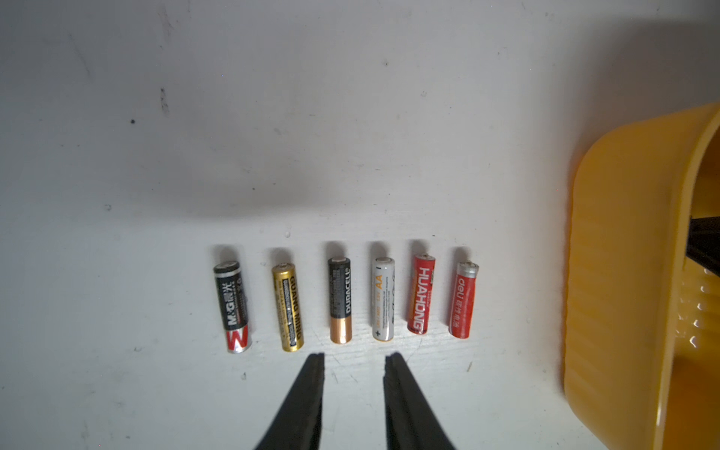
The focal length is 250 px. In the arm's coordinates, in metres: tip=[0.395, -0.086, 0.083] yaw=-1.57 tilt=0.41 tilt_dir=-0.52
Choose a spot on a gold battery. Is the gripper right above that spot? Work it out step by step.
Gold battery: at (283, 270)
Where the gripper would land: (337, 300)
Offset right in the picture ~ -0.030 m
Offset up in the picture ~ 0.018 m
Picture right, in the arm's axes = (cos(yaw), sin(yaw)) = (cos(-1.57), sin(-1.57)) = (0.001, -1.000)
Picture up, in the arm's axes = (-sin(yaw), cos(yaw)) = (1.000, 0.001)
Move = offset right * picture right + offset up * picture up = -0.030 * (0.001, -1.000) + 0.018 * (1.000, 0.001) = (0.018, 0.030) m
New position = tip + move = (0.395, -0.086) + (0.018, 0.030) = (0.413, -0.056) m
Distance to move = sqrt(0.018**2 + 0.030**2) = 0.035 m
Lined up (within 0.02 m)? 0.035 >= 0.02, so no
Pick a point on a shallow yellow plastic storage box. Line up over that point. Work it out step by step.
Shallow yellow plastic storage box: at (643, 297)
Where the gripper would land: (337, 300)
Offset right in the picture ~ 0.162 m
Offset up in the picture ~ 0.005 m
Picture right, in the arm's axes = (cos(yaw), sin(yaw)) = (cos(-1.57), sin(-1.57)) = (0.001, -1.000)
Picture up, in the arm's axes = (-sin(yaw), cos(yaw)) = (1.000, 0.001)
Move = offset right * picture right + offset up * picture up = 0.162 * (0.001, -1.000) + 0.005 * (1.000, 0.001) = (0.005, -0.162) m
New position = tip + move = (0.395, -0.086) + (0.005, -0.162) = (0.400, -0.248) m
Distance to move = sqrt(0.005**2 + (-0.162)**2) = 0.162 m
Already lined up (within 0.02 m)? 0.162 >= 0.02, so no
